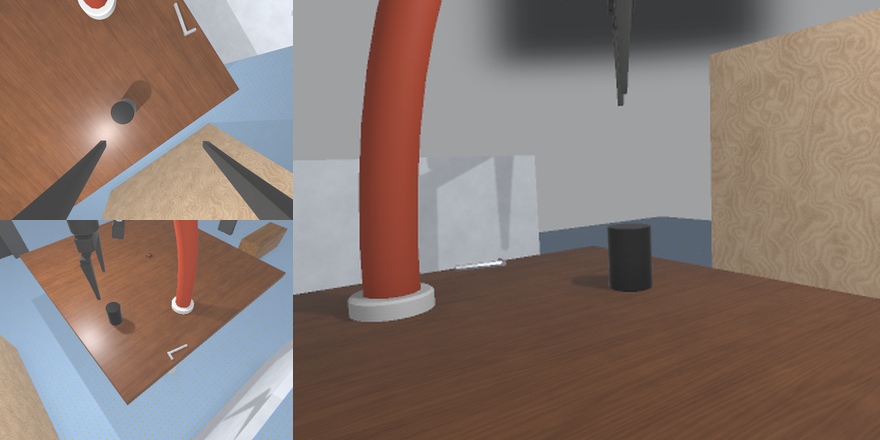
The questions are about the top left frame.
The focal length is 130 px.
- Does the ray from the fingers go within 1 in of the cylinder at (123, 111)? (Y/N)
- N
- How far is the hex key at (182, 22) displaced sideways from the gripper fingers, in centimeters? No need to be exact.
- My estimate is 8 cm to the right.
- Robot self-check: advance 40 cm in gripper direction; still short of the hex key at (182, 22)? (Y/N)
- N
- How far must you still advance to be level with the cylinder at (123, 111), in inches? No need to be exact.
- 6 in along the approach axis.
